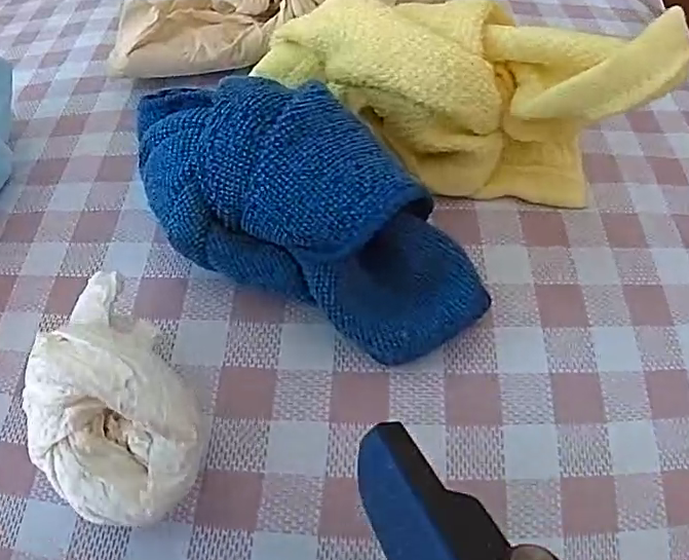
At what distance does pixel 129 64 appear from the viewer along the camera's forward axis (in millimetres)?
221

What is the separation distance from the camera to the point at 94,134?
229mm

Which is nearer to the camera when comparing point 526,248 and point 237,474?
point 237,474

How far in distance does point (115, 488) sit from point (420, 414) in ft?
0.25

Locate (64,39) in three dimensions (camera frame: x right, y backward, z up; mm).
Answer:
(-138, -282, 125)

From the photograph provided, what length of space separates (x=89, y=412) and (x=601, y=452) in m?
0.12

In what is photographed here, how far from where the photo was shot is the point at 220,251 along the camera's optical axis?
164 mm

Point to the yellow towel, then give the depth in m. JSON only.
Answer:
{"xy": [466, 90], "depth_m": 0.171}

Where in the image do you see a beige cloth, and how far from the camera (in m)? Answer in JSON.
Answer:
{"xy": [261, 8], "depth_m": 0.236}

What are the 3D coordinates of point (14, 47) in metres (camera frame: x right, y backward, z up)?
(-0.168, -0.283, 0.125)

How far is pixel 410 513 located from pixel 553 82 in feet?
0.43

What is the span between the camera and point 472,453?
0.483 ft

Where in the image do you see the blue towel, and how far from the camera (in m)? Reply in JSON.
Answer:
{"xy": [292, 193], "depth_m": 0.149}

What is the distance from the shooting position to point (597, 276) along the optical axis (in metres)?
0.18

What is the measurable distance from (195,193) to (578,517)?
12.7cm

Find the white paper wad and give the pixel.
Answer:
(117,430)

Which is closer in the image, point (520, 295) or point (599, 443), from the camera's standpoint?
point (599, 443)

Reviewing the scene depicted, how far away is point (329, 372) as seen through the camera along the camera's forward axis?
162 mm

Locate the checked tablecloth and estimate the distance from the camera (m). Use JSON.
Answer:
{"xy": [620, 481], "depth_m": 0.141}

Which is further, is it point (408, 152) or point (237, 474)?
point (408, 152)

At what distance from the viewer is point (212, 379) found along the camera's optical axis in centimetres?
16.0

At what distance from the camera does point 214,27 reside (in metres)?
0.23
